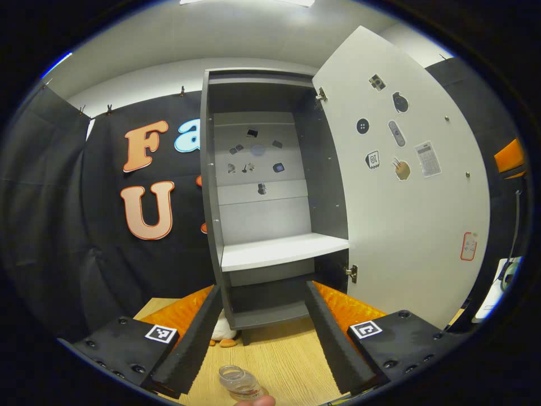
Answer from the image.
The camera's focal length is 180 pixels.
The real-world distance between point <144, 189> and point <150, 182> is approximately 0.051 m.
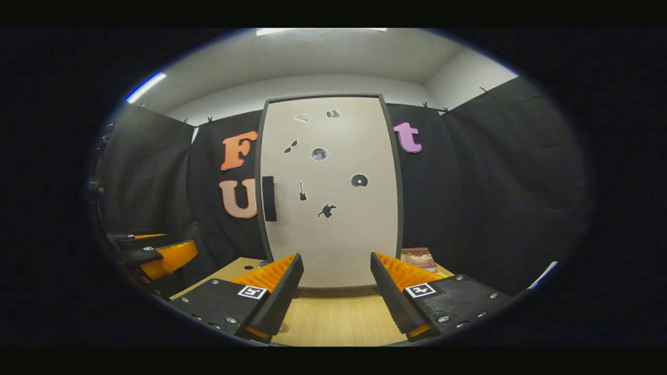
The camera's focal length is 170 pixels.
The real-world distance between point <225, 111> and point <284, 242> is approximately 2.005 m.
